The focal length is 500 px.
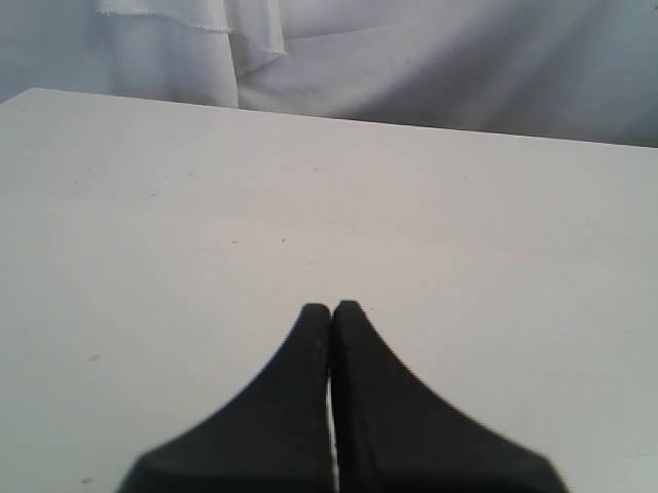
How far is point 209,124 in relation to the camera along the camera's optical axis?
0.629m

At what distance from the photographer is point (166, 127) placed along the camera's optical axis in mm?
615

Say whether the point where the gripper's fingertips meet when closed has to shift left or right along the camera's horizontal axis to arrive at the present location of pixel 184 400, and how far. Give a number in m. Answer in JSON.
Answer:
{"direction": "left", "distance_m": 0.087}

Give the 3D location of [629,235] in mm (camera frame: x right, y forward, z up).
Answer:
(278, 471, -11)

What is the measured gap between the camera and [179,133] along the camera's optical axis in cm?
60.6

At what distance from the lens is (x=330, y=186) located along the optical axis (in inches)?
20.50

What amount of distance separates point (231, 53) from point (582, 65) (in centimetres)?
55.8

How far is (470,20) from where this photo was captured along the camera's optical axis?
77.5 cm

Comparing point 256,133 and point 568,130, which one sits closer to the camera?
point 256,133

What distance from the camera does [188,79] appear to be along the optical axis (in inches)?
32.90

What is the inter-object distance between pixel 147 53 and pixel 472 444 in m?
0.874

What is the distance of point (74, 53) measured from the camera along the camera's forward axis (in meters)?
0.829

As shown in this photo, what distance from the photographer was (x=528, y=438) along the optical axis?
0.297 metres

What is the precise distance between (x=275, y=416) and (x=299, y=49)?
83.5 centimetres

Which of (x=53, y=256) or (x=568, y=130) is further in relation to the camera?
(x=568, y=130)

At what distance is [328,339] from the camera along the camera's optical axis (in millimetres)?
97

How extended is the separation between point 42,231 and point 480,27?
0.663 m

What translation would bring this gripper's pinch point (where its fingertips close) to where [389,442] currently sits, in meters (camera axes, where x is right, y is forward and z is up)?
(0.006, -0.058, 0.006)

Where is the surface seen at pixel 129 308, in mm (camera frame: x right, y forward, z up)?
(-142, 366, -61)

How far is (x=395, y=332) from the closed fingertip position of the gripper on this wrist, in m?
0.247

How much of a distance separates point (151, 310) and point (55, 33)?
0.652 metres

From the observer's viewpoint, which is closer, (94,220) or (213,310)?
(213,310)

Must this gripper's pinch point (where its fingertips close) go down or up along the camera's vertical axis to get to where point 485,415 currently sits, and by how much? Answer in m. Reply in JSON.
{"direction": "down", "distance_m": 0.084}

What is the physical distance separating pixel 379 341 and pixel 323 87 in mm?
815

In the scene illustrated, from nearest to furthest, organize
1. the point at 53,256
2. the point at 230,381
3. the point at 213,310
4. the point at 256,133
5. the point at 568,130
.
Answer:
the point at 230,381 → the point at 213,310 → the point at 53,256 → the point at 256,133 → the point at 568,130

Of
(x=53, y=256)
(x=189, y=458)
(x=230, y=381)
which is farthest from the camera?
(x=53, y=256)

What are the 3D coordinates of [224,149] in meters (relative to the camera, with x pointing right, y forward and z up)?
(-0.117, 0.576, 0.085)
